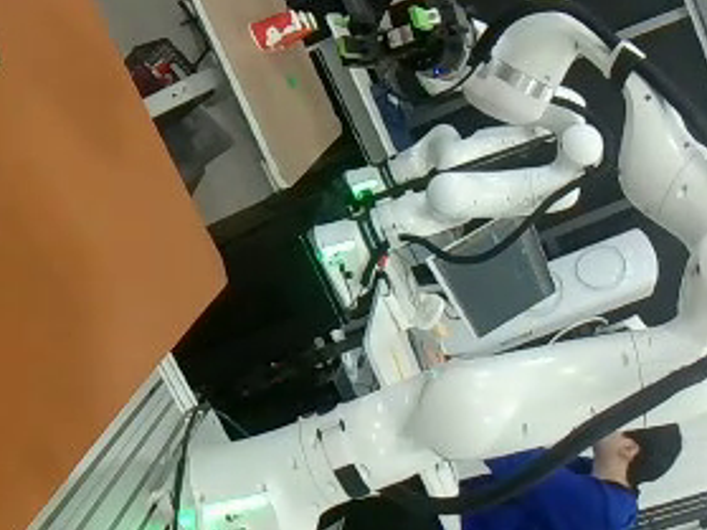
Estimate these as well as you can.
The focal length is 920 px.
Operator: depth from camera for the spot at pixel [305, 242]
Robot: 2.22 meters.
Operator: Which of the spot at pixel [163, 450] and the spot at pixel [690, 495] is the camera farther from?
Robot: The spot at pixel [690, 495].
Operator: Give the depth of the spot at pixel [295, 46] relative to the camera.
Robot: 2.73 meters.
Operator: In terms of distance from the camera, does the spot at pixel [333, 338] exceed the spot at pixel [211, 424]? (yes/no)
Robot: Yes.
